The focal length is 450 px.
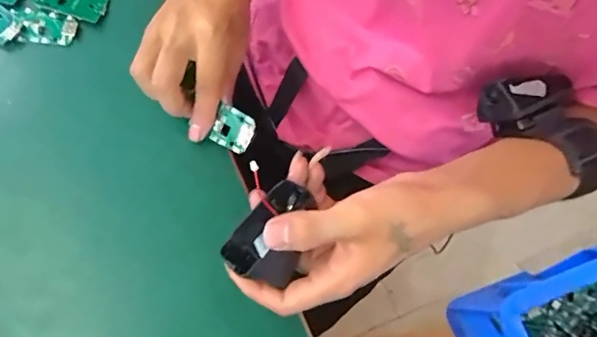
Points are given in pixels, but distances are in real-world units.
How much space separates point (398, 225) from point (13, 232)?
1.144ft

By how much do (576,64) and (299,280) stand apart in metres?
0.25

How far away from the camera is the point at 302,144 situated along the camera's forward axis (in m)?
0.49

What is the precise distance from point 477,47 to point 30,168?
0.40 meters

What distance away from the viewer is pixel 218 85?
34.3 centimetres

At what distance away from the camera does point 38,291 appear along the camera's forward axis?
392 millimetres

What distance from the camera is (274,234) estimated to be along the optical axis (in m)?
0.26

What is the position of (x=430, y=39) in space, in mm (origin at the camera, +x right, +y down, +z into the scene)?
(102, -102, 374)

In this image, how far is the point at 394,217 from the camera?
0.889ft

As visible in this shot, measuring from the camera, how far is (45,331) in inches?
15.02

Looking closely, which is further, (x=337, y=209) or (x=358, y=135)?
(x=358, y=135)

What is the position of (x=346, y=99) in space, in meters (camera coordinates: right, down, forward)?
(0.044, -0.066, 0.444)

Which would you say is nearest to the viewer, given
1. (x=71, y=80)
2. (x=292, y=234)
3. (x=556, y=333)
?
(x=292, y=234)

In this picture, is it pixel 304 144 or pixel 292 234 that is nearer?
pixel 292 234

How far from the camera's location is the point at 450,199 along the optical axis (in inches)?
11.14

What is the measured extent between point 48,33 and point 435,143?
1.195ft

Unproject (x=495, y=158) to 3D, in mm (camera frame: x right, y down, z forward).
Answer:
(131, -6, 323)

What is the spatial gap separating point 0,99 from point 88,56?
91 millimetres

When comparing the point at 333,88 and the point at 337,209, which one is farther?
the point at 333,88

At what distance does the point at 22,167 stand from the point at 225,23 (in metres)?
0.25

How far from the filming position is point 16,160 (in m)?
0.40

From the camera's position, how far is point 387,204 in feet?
0.90

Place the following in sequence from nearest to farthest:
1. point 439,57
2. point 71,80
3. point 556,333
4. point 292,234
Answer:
1. point 292,234
2. point 439,57
3. point 71,80
4. point 556,333
